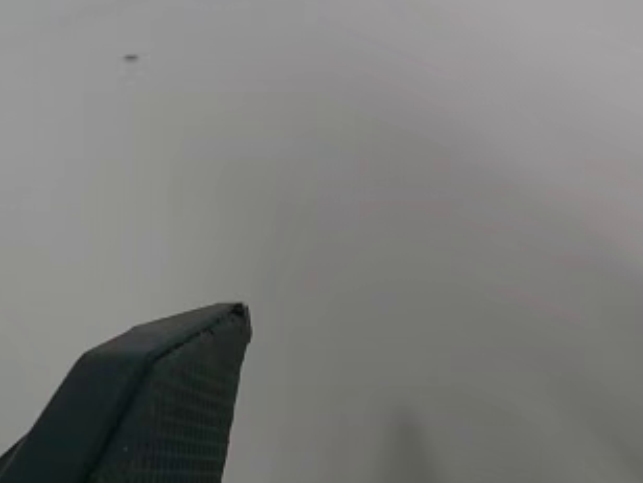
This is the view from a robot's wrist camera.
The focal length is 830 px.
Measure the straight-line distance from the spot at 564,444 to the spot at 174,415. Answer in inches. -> 3.1
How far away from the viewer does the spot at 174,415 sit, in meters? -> 0.078
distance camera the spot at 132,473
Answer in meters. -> 0.069
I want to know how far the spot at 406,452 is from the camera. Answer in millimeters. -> 138
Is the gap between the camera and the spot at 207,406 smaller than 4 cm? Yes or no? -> no
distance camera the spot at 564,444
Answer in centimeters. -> 13.1
